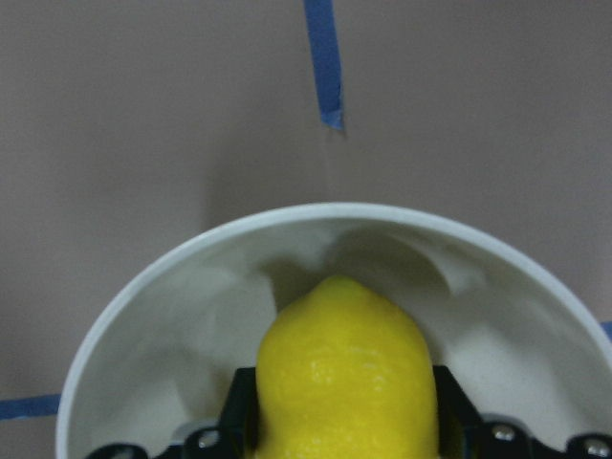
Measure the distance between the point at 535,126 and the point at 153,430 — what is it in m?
0.171

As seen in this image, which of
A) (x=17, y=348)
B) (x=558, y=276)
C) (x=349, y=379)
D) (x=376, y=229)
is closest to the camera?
(x=349, y=379)

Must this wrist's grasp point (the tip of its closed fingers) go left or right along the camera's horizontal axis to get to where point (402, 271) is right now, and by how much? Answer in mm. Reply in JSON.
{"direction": "right", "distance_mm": 23}

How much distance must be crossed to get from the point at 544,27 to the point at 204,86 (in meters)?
0.122

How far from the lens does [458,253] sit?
0.468 feet

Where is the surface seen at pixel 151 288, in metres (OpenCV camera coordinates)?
(-0.040, 0.015, 0.113)

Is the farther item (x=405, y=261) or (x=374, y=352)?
(x=405, y=261)

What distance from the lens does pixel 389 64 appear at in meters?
0.159

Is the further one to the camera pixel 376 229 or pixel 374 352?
pixel 376 229

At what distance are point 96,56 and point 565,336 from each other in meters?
0.182

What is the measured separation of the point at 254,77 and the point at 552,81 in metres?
0.106

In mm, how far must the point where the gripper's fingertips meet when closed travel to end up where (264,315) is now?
40

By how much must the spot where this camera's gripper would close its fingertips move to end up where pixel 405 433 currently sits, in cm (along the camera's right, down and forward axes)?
(1.4, -0.3, -4.1)

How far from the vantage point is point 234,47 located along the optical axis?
0.161 m

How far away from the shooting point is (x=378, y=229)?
0.502ft

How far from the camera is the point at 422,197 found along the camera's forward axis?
0.169 meters

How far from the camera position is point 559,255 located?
0.171m

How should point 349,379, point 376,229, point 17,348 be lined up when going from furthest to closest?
point 17,348
point 376,229
point 349,379

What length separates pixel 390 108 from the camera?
6.41 inches

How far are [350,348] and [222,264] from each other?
0.054 m

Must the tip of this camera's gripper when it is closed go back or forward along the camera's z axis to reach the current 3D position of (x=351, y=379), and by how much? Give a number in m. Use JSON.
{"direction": "back", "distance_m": 0.039}

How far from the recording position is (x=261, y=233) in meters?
0.149

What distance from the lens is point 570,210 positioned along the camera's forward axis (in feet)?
0.548

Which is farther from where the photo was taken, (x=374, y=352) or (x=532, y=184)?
(x=532, y=184)

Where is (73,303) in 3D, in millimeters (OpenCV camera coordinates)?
(-100, 31, 189)

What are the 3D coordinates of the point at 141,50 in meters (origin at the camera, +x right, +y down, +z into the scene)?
(-0.061, -0.066, 0.164)

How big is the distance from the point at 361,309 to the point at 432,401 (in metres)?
0.033
